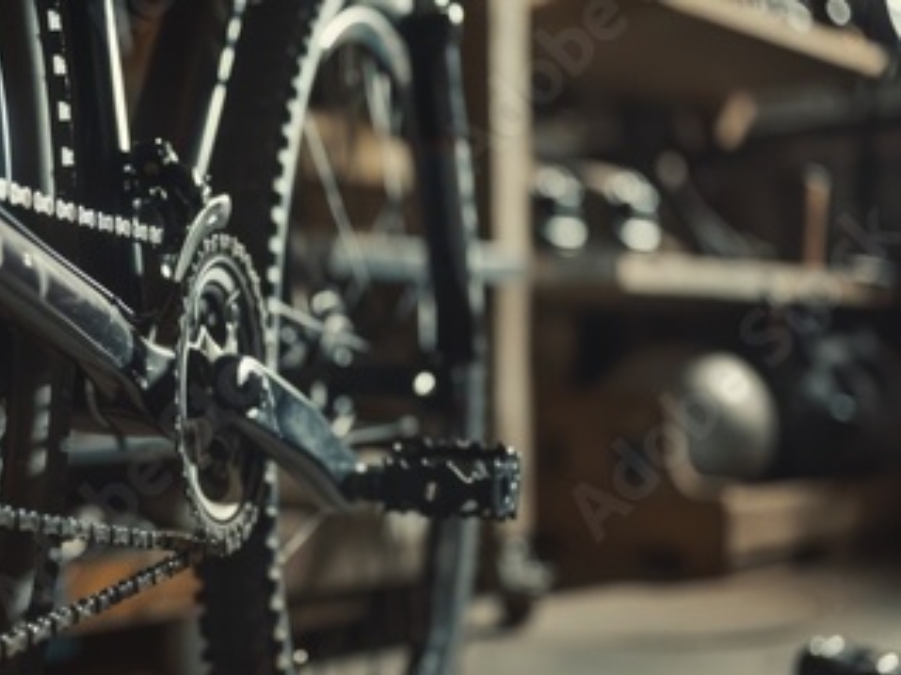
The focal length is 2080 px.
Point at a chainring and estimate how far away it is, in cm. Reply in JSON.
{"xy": [210, 385], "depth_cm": 105.2}
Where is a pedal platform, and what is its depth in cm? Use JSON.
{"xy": [444, 481], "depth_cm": 118.2}
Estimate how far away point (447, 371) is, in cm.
136.6
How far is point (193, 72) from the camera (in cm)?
113.2
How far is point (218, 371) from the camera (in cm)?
105.2
